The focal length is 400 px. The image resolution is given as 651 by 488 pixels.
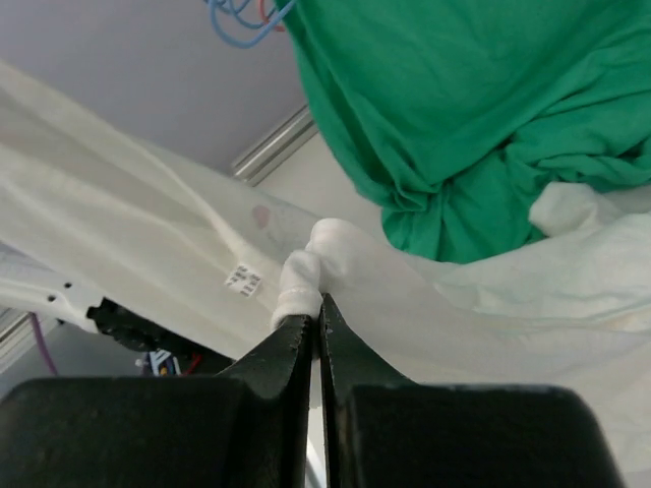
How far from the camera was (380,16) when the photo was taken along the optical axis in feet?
0.881

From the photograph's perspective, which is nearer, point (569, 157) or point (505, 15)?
point (505, 15)

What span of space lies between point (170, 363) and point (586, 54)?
0.607m

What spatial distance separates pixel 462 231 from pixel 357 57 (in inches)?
8.01

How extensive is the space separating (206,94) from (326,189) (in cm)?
26.3

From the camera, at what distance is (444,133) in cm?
38.1

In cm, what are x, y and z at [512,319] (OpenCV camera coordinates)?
(14.1, 5.5, 30.0)

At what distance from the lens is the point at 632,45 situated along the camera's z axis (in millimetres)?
367

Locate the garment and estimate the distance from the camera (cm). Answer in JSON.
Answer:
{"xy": [457, 112], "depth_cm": 36.7}

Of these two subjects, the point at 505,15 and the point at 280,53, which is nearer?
the point at 505,15

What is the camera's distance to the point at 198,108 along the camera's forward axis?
2.125 feet

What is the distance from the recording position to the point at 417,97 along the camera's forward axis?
32.8 cm

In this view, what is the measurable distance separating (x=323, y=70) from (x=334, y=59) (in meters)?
0.010

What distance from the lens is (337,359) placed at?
0.088 meters

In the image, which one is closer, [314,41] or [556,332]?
[314,41]

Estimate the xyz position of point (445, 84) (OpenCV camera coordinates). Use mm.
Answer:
(101, -137, 335)

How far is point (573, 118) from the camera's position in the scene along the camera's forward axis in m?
0.357

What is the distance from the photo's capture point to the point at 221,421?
3.2cm
